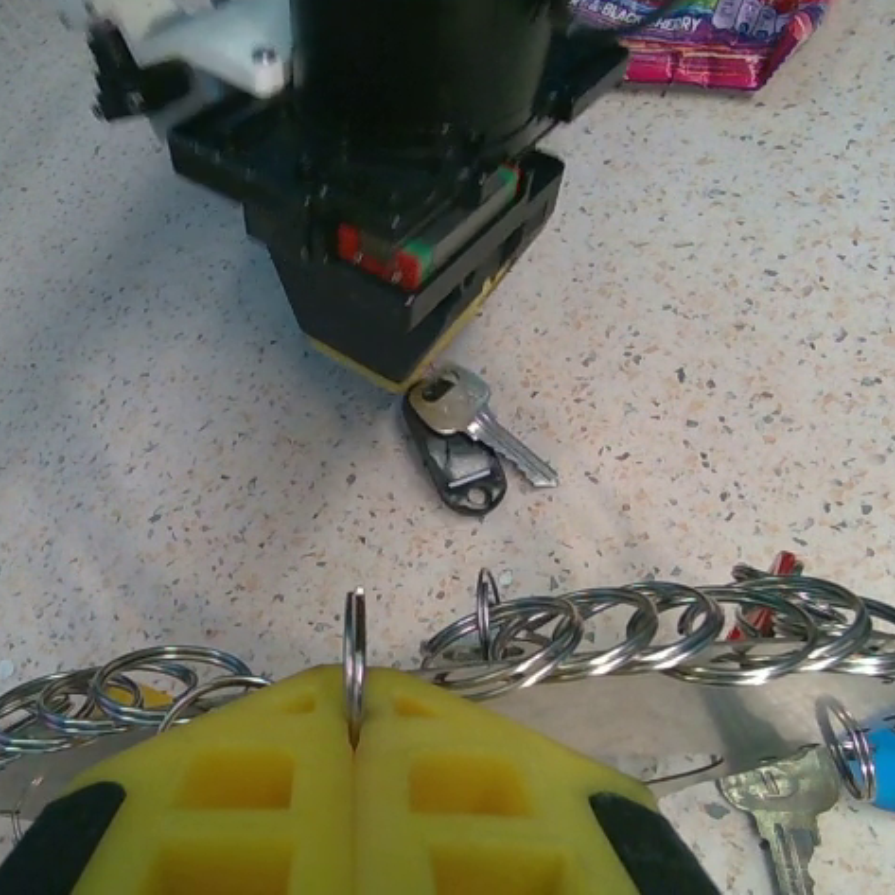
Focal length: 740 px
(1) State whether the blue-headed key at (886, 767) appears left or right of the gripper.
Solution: right
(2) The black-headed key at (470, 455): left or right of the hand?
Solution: right
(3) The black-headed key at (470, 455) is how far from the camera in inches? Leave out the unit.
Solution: 9.2
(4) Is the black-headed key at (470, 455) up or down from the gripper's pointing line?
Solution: down
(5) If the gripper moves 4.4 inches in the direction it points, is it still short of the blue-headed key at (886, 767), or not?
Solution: Nope.
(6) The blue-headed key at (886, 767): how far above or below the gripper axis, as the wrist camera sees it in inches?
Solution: down: 2.5
